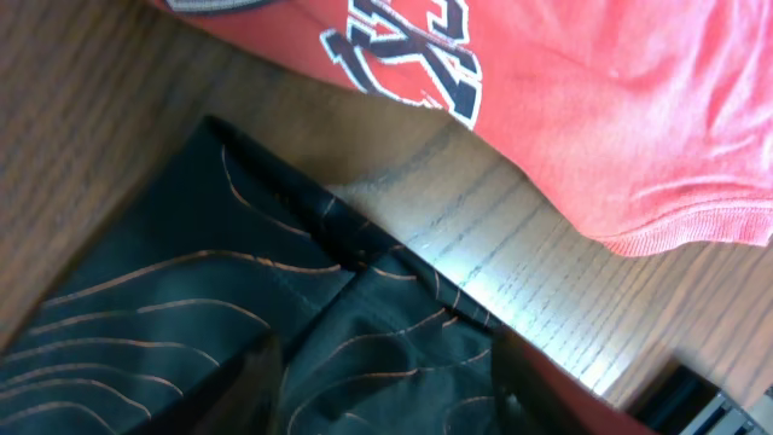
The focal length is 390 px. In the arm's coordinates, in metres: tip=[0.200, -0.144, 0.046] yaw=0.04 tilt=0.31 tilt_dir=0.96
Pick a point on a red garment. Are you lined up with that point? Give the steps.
Red garment: at (612, 90)
Where the gripper would land: (354, 278)
Offset right in the image ≈ 0.092 m
Offset up in the image ≈ 0.071 m
Image right, in the arm's axes = (cos(yaw), sin(yaw)) = (cos(0.04), sin(0.04)) = (0.999, 0.040)
Image up, in the arm's axes = (-sin(yaw), cos(yaw)) = (-0.040, 0.999)
Move = offset right × image right + offset up × image up = 0.092 × (0.999, 0.040) + 0.071 × (-0.040, 0.999) = (0.089, 0.075) m
New position = tip + move = (0.200, -0.144) + (0.089, 0.075) = (0.289, -0.069) m
Length of the move = √(0.089² + 0.075²) = 0.116 m
Lined up (within 0.02 m)? 0.116 ≥ 0.02, so no
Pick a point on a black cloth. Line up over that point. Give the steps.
Black cloth: at (237, 257)
Where the gripper would land: (354, 278)
Offset right in the image ≈ -0.043 m
Offset up in the image ≈ 0.011 m
Image right, in the arm's axes = (cos(yaw), sin(yaw)) = (cos(0.04), sin(0.04)) = (0.999, 0.040)
Image up, in the arm's axes = (-sin(yaw), cos(yaw)) = (-0.040, 0.999)
Move = offset right × image right + offset up × image up = -0.043 × (0.999, 0.040) + 0.011 × (-0.040, 0.999) = (-0.043, 0.009) m
New position = tip + move = (0.200, -0.144) + (-0.043, 0.009) = (0.157, -0.135) m
Length of the move = √((-0.043)² + 0.009²) = 0.044 m
Lined up already (within 0.02 m)? 0.044 ≥ 0.02, so no
